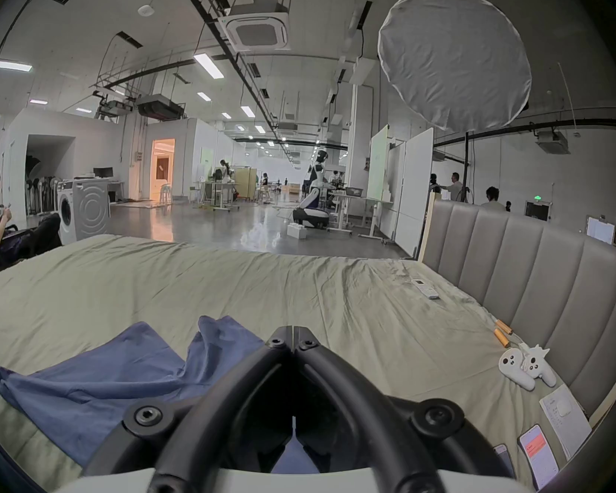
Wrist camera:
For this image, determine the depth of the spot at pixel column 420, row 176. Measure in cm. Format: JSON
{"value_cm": 251.7}

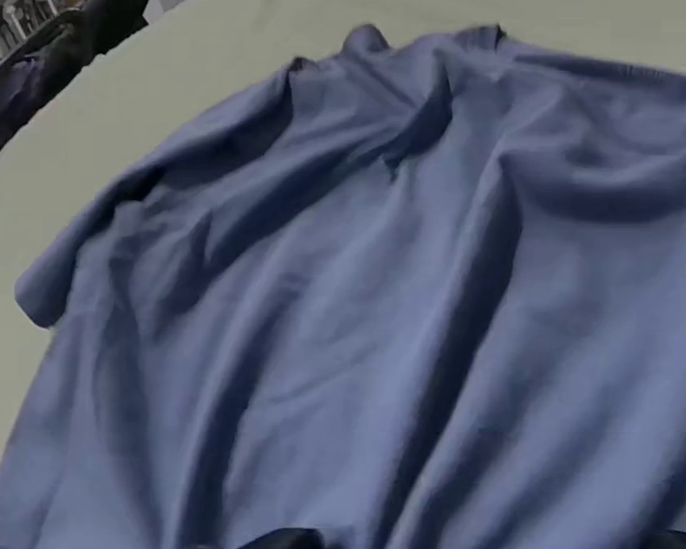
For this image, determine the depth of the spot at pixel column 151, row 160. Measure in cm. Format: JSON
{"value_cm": 30.1}

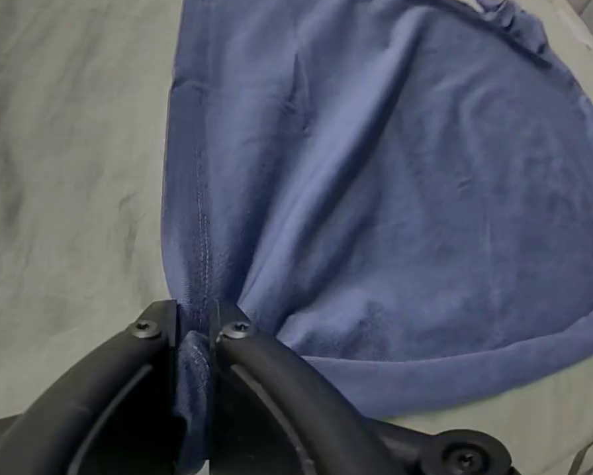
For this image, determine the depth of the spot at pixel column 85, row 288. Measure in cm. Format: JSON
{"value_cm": 15.6}

